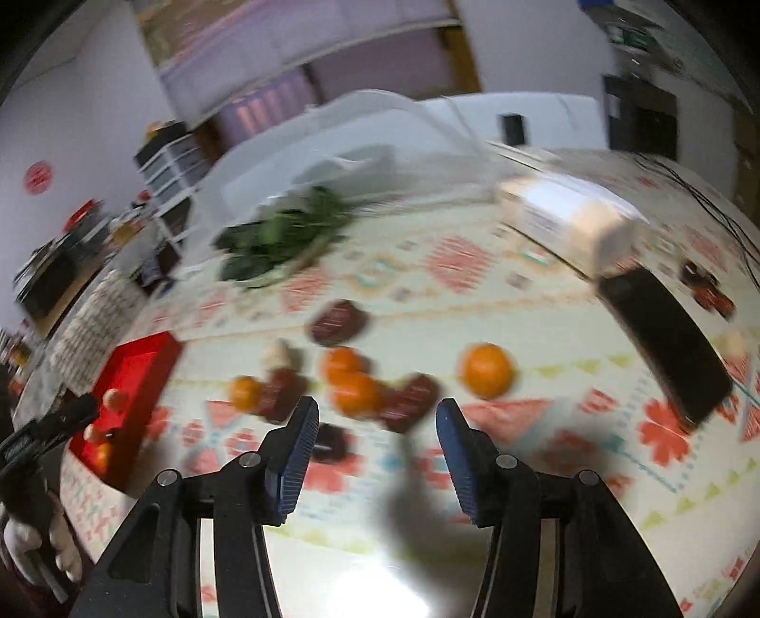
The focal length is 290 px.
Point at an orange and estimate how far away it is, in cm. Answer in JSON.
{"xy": [487, 372], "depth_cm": 16.7}
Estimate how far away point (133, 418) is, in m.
0.252
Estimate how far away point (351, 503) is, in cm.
16.4
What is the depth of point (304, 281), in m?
0.362
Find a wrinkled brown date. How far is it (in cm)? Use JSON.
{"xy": [341, 323], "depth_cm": 24.8}
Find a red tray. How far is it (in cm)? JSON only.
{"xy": [138, 368], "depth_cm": 37.0}
